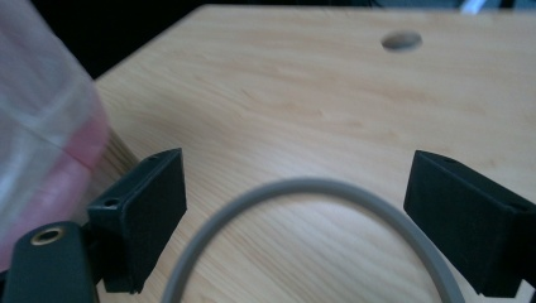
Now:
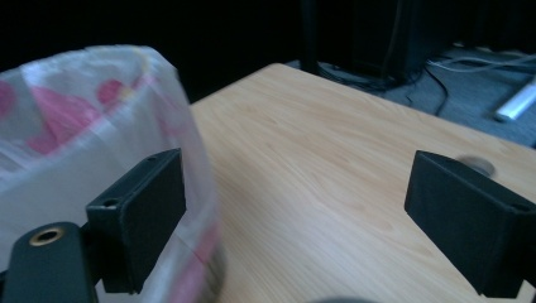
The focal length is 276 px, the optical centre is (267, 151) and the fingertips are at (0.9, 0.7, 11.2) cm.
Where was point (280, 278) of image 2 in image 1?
[210, 188]
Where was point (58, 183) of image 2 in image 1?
out of view
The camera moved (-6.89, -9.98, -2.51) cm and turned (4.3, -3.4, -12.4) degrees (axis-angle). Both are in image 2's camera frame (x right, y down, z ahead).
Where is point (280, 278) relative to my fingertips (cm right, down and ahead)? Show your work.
Match in image 1: (210, 188)
Lens distortion: small
Without the rotation = (210, 188) rotated by (-4.3, 3.4, 12.4) degrees = (217, 197)
Disparity in y = 197 − 278 = -81 px
Pixels from centre = 197 − 151 = 46 px
Depth = (focal length × move down − pixels from centre × move ahead) ÷ disparity = (276 × (-9.98) − 46 × (-2.51)) ÷ (-81) = (-2754.48 − (-115.46)) ÷ (-81) = -2639.02 ÷ (-81) = 32.6 cm
Right of the camera ≈ 1.5 cm
Down from the camera ≈ 15.2 cm
From the fingertips = (right, down, depth) − fingertips = (1.5, 15.2, 32.6) − (0.9, 0.7, 11.2) = (0.6, 14.5, 21.4) cm
Would closing now pinch that exact spot? no
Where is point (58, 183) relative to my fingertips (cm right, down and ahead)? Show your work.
Match in image 1: out of view, so can't triangulate
Depth ≈ 14.0 cm
Right of the camera = (x − centre x) × depth ÷ focal length = (58 − 267) × 14.0 ÷ 276 = -10.6 cm
Down from the camera = (y − centre y) × depth ÷ focal length = (183 − 151) × 14.0 ÷ 276 = 1.6 cm
From the fingertips = (right, down, depth) − fingertips = (-10.6, 1.6, 14.0) − (0.9, 0.7, 11.2) = (-11.5, 0.9, 2.8) cm
Would closing now pinch that exact spot? no
